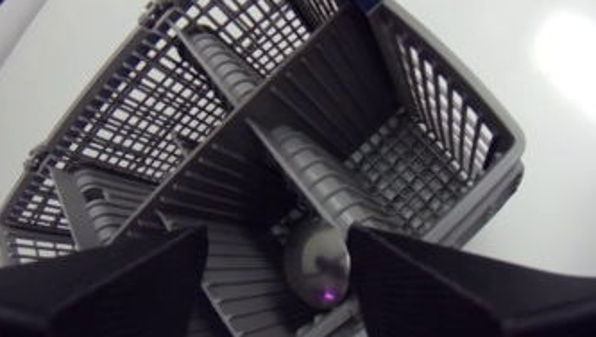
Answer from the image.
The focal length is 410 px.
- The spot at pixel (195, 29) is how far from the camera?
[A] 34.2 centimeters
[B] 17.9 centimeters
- [B]
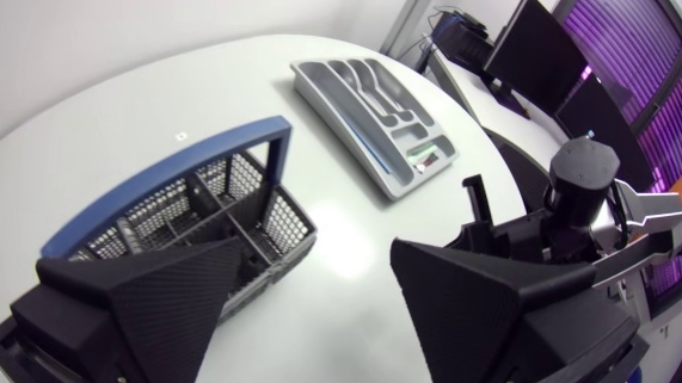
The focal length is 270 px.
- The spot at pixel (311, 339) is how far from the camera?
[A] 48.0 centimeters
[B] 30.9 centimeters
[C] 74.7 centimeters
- [B]
